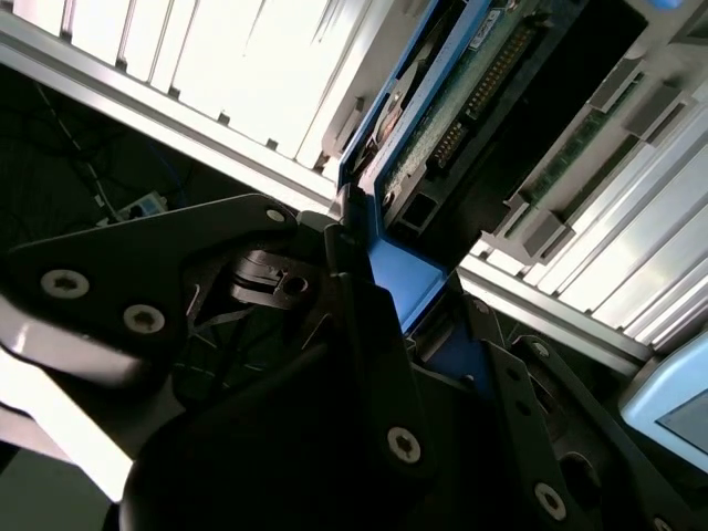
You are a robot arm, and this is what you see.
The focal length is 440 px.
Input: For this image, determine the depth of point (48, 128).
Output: 117.7 cm
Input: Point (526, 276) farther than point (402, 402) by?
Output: 31.6 cm
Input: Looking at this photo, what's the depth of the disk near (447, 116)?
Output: 12.2 cm
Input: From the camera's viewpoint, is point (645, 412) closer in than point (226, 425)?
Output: no
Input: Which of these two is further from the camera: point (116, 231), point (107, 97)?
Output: point (107, 97)
